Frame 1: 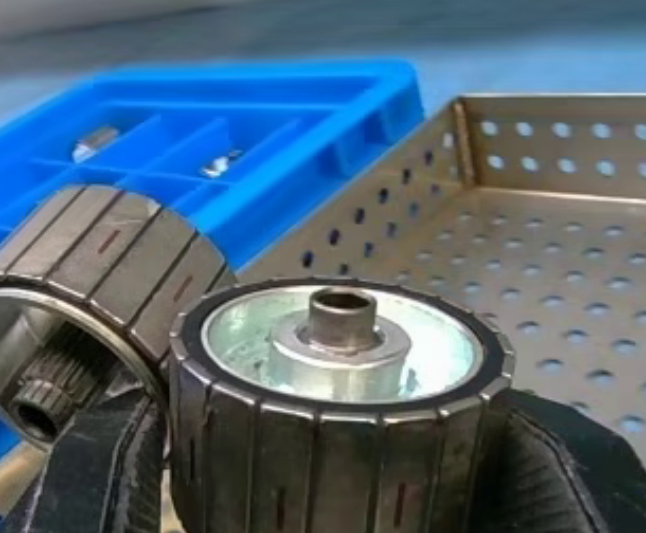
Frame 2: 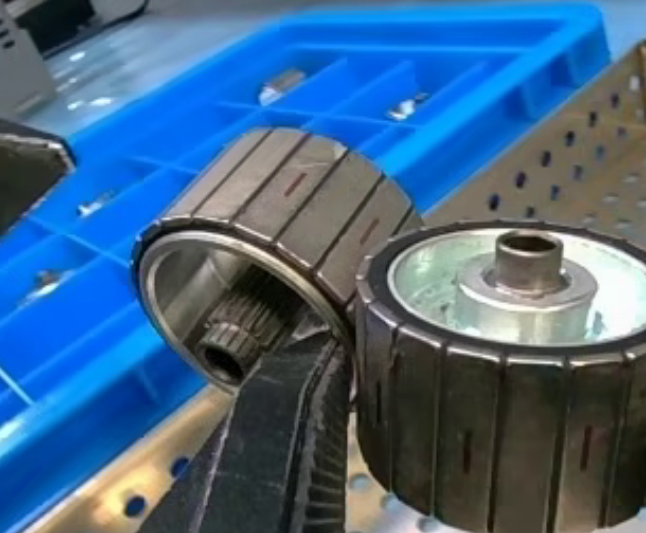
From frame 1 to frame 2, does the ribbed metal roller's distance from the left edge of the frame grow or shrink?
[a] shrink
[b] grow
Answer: b
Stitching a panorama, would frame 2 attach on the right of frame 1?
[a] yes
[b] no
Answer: b
